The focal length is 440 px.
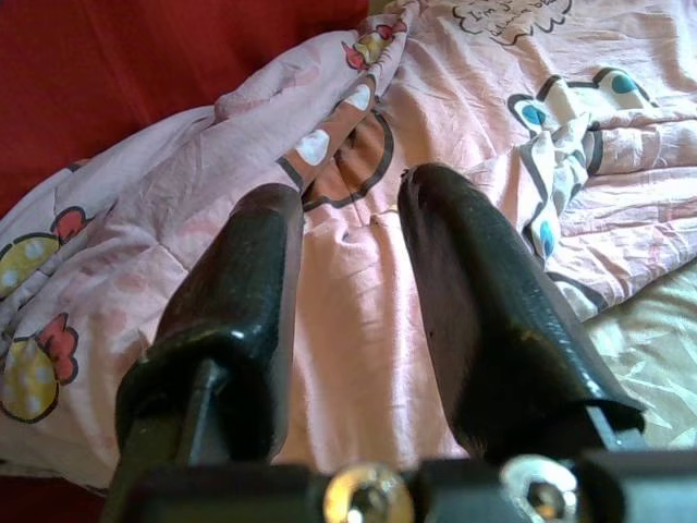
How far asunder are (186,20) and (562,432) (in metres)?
0.447

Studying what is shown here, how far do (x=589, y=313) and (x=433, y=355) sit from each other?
1.004 feet

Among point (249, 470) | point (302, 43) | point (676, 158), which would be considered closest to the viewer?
point (249, 470)

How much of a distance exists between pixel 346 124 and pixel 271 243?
41.1cm

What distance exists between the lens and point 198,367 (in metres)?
0.071

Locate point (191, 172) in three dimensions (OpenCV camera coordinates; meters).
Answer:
(-0.138, -0.076, 0.391)

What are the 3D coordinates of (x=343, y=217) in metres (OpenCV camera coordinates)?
(-0.001, -0.037, 0.400)

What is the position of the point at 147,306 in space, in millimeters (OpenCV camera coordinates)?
(-151, 38, 333)

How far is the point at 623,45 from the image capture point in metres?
0.534

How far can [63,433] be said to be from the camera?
1.094 feet

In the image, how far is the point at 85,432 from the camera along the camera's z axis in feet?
1.070

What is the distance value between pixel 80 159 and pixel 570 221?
0.463m

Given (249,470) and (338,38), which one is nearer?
(249,470)

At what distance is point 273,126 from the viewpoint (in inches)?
16.51

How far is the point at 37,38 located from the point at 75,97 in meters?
0.062

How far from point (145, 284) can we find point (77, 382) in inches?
3.39

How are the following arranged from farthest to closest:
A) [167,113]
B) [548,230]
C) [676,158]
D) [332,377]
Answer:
[167,113] → [676,158] → [548,230] → [332,377]

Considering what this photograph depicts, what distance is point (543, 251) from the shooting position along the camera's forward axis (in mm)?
325

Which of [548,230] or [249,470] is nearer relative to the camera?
[249,470]

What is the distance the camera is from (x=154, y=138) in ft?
1.463

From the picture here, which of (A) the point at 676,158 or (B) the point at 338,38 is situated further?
(B) the point at 338,38

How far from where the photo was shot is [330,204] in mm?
414

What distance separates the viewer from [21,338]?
35.6 cm
